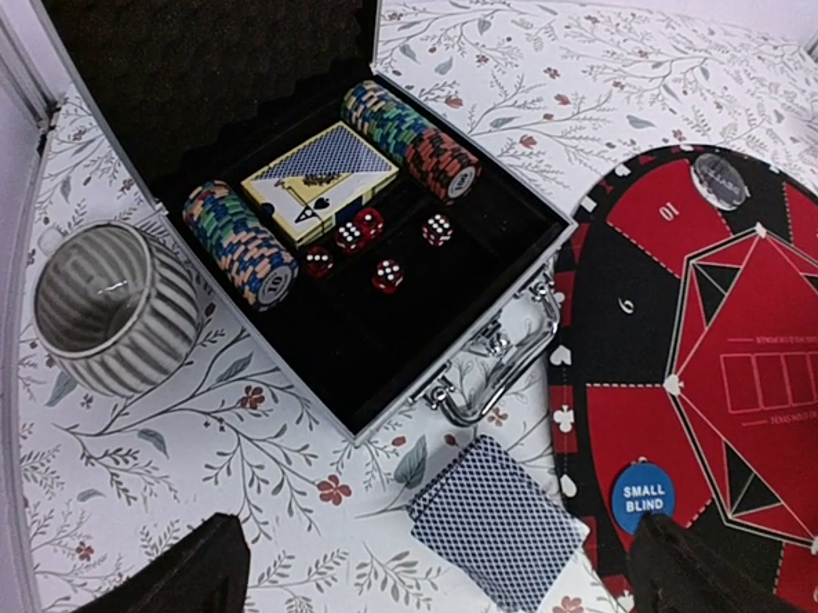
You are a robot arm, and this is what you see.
Tell me if the black case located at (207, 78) is further right than the fingers.
No
how about the black case, up or down from the gripper axis in the gripper cam?
Up
Would moving the gripper 140 millimeters in its pointing direction leave it still before the black case?
Yes
